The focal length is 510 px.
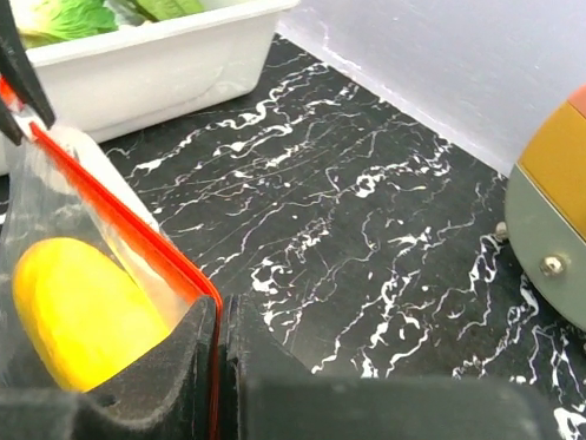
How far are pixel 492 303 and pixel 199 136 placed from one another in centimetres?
37.5

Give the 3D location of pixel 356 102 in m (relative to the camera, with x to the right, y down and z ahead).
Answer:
(0.087, -0.165, 0.738)

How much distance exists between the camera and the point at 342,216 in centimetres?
57.9

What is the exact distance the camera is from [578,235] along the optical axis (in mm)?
502

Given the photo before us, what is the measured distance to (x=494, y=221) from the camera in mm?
638

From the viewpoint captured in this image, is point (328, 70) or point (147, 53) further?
point (328, 70)

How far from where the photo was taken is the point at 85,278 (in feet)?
0.727

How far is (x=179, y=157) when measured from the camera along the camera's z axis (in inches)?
22.68

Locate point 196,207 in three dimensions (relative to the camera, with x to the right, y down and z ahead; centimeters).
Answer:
(-10.3, -1.3, 53.4)

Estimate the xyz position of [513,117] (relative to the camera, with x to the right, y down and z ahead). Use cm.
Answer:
(28.3, -13.2, 69.3)

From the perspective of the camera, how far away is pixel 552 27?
621mm

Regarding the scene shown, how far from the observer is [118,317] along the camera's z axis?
212mm

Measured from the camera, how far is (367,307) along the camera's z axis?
504mm

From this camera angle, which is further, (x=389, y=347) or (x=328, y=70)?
(x=328, y=70)

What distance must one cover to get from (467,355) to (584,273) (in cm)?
13.3

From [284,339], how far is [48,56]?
0.311m

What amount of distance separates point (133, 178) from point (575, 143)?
43.4 cm

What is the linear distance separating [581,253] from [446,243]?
0.134 metres

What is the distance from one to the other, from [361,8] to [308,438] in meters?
0.790

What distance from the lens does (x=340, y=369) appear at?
1.476ft

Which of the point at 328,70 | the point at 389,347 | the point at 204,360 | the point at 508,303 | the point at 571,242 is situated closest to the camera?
the point at 204,360

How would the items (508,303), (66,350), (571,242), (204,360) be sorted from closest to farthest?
(204,360) < (66,350) < (571,242) < (508,303)
